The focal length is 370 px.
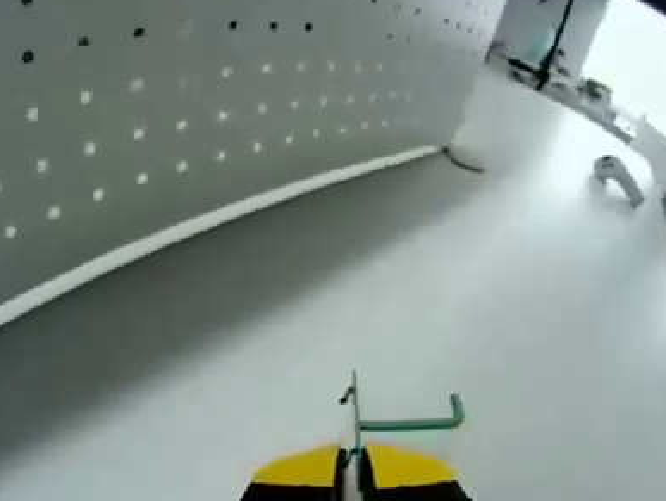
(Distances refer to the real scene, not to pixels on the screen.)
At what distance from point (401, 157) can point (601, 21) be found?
5.399 metres

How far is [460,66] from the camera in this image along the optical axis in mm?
333

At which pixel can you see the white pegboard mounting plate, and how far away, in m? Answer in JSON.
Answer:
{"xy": [136, 61], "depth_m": 0.132}

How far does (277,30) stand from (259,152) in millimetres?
80

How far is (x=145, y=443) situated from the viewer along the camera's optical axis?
0.121 metres

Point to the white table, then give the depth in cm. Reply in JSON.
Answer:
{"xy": [481, 267], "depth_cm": 25.5}

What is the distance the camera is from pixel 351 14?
0.201 m

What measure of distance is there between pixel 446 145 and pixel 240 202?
0.944 ft

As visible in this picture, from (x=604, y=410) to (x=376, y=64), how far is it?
0.290 metres

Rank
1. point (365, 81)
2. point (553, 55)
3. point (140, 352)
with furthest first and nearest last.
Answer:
point (553, 55), point (365, 81), point (140, 352)

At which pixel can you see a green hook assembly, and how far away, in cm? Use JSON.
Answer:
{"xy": [405, 424], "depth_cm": 15.2}

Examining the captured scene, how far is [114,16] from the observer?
0.110 m

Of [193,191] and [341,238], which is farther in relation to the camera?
[341,238]

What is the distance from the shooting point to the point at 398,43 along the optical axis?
24.9 cm

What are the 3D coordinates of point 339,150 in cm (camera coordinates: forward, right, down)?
(28.4, 0.5, -7.9)

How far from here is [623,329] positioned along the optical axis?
0.774ft

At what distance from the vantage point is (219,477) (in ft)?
0.391

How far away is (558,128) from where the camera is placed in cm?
80.8

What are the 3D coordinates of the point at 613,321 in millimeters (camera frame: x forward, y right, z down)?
(242, 240, 56)

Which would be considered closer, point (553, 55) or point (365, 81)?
point (365, 81)
